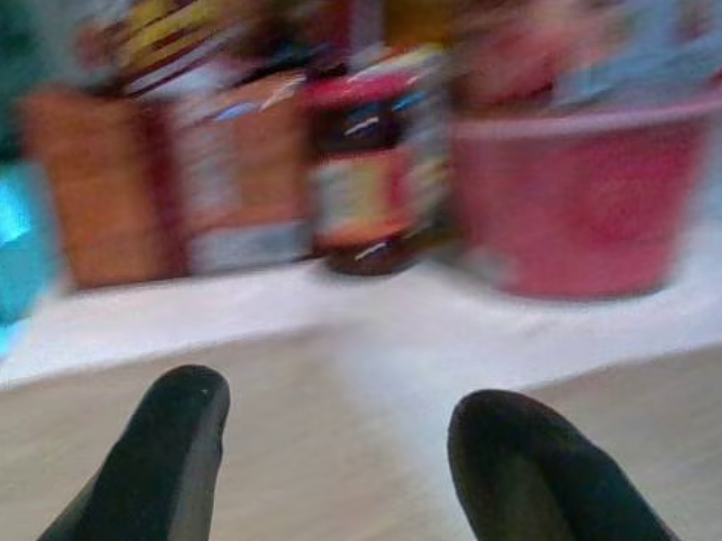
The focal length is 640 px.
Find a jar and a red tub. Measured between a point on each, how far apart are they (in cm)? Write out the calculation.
Jar: at (359, 170), depth ~ 34.5 cm
Red tub: at (569, 201), depth ~ 27.5 cm
Offset across the image ~ 9.1 cm
Depth offset = 34.5 - 27.5 = 7.0 cm
Total distance = sqrt(offset across the image**2 + depth offset**2) = sqrt(9.1**2 + 7.0**2) = 11.5 cm
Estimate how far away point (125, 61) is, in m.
0.36
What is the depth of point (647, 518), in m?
0.07
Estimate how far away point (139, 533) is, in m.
0.06
